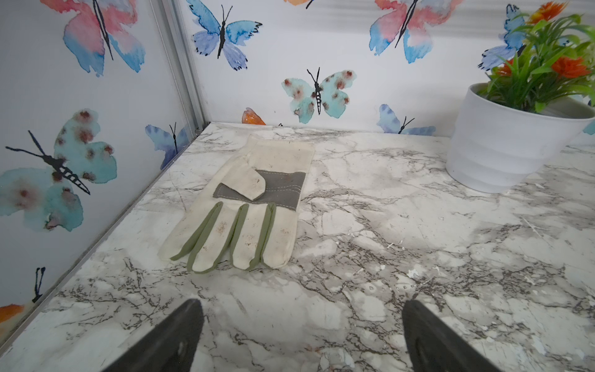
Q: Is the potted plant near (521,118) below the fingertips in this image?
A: no
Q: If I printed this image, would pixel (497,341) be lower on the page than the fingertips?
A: yes
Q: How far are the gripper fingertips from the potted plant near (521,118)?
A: 29.7 centimetres
